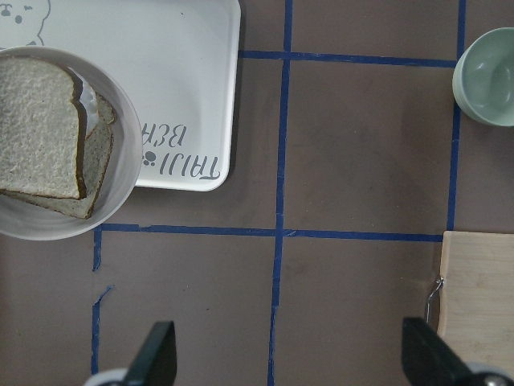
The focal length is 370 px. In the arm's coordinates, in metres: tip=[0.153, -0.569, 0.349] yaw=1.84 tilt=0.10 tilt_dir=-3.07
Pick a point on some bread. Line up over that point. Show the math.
Bread: pixel (42, 142)
Spot straight below the gripper: (263, 238)
Offset right in the image ~ -0.196 m
Offset up in the image ~ 0.106 m
Image right, in the arm's axes = (cos(yaw), sin(yaw)) = (cos(1.84), sin(1.84)) = (-0.266, 0.964)
Image up, in the arm's axes = (-sin(yaw), cos(yaw)) = (-0.964, -0.266)
Move = offset right * image right + offset up * image up = -0.196 * (-0.266, 0.964) + 0.106 * (-0.964, -0.266) = (-0.050, -0.217) m
Target = tip + move = (0.153, -0.569) + (-0.050, -0.217) = (0.103, -0.786) m
Distance to move = sqrt((-0.050)**2 + (-0.217)**2) = 0.223 m
Already lined up (within 0.02 m)? 0.223 >= 0.02, so no
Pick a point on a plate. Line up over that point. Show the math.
Plate: pixel (27, 221)
Spot straight below the gripper: (263, 238)
Offset right in the image ~ -0.233 m
Offset up in the image ~ 0.035 m
Image right, in the arm's axes = (cos(yaw), sin(yaw)) = (cos(1.84), sin(1.84)) = (-0.266, 0.964)
Image up, in the arm's axes = (-sin(yaw), cos(yaw)) = (-0.964, -0.266)
Move = offset right * image right + offset up * image up = -0.233 * (-0.266, 0.964) + 0.035 * (-0.964, -0.266) = (0.028, -0.234) m
Target = tip + move = (0.153, -0.569) + (0.028, -0.234) = (0.181, -0.803) m
Distance to move = sqrt(0.028**2 + (-0.234)**2) = 0.236 m
Already lined up (within 0.02 m)? 0.236 >= 0.02, so no
